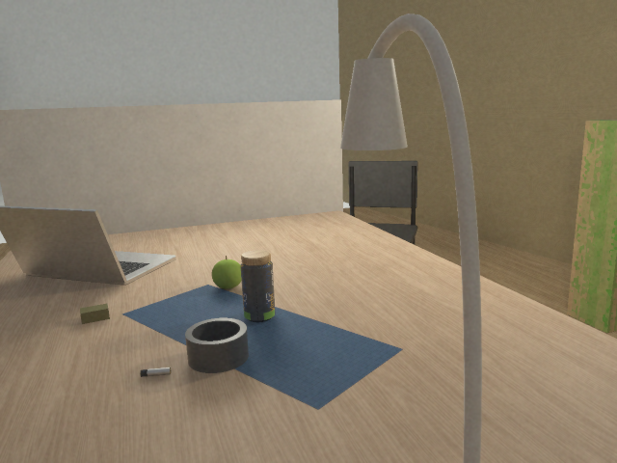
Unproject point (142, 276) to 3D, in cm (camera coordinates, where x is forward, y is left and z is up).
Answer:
(120.5, 40.8, -11.0)

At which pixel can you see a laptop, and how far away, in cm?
(71,246), 113.3 cm

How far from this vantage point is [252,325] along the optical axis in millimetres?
909

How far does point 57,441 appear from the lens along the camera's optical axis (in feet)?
1.978

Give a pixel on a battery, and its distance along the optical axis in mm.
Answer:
(155, 371), 742 mm

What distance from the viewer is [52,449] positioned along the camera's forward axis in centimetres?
58.7

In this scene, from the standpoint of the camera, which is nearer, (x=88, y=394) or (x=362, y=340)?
(x=88, y=394)

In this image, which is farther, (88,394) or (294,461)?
(88,394)

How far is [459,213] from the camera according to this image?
374mm

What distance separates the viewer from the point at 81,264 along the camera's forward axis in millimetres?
1159

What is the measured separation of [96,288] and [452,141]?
0.989 meters

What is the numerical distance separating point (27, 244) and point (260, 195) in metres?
0.812

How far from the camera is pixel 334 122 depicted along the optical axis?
1.828 metres

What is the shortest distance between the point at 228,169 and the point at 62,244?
712mm

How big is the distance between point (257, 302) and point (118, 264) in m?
0.408

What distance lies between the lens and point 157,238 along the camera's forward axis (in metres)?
1.577

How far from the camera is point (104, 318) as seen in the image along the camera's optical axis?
0.958 m

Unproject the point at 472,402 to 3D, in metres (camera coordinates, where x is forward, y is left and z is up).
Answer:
(0.387, -0.130, -0.135)

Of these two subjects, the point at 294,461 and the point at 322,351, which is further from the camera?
the point at 322,351

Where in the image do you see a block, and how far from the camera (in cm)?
(94, 313), 94.8 cm
